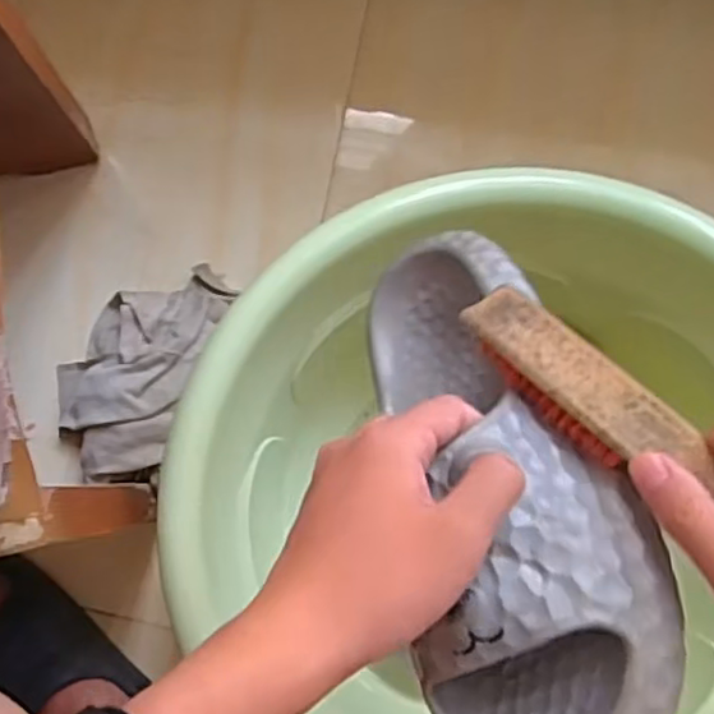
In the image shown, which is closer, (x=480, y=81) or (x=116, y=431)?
(x=116, y=431)

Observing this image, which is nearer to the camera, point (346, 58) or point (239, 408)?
point (239, 408)

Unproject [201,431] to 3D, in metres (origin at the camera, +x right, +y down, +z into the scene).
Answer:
(-0.110, 0.052, 0.573)

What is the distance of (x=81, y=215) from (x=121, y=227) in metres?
0.04

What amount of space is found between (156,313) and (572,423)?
44.6cm

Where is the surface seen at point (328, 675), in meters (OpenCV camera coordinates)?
(-0.010, 0.113, 0.291)

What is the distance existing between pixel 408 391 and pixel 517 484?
154mm

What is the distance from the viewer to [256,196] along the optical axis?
0.78 m

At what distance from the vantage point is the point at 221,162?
0.79 m

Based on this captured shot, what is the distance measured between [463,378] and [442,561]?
16.7 cm

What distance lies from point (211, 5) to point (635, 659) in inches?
28.11

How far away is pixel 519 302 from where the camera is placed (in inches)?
15.85

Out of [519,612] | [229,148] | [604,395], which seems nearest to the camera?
[519,612]

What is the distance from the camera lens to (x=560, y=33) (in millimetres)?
815

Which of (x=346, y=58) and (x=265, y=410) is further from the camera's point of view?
(x=346, y=58)

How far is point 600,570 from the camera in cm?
34.2

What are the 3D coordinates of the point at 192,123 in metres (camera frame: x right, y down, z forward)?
(-0.158, -0.221, 0.794)

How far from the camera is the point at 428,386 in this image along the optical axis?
46.6cm

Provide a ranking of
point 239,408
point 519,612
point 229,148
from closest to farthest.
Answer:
point 519,612, point 239,408, point 229,148

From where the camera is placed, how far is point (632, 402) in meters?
0.38

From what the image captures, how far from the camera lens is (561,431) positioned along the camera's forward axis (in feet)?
1.24

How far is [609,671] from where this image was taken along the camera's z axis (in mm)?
346

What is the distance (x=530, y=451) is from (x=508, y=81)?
540 millimetres
